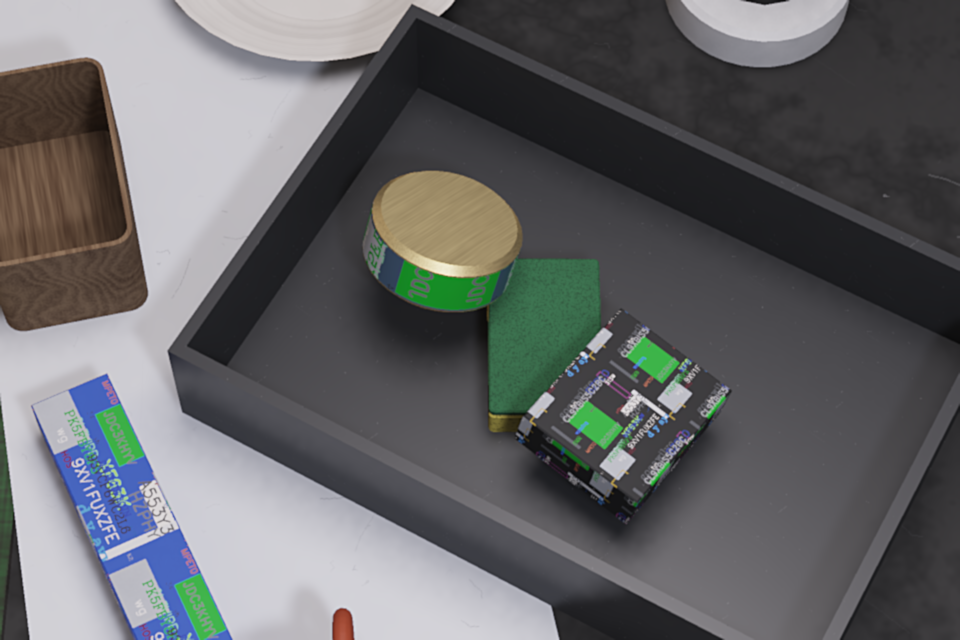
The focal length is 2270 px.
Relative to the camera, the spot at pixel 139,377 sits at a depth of 128 centimeters.
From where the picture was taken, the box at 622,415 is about 121 centimeters away.
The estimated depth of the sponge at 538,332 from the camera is 126 centimeters.
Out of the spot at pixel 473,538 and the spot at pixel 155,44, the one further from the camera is the spot at pixel 155,44.
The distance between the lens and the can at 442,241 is 123 centimeters.
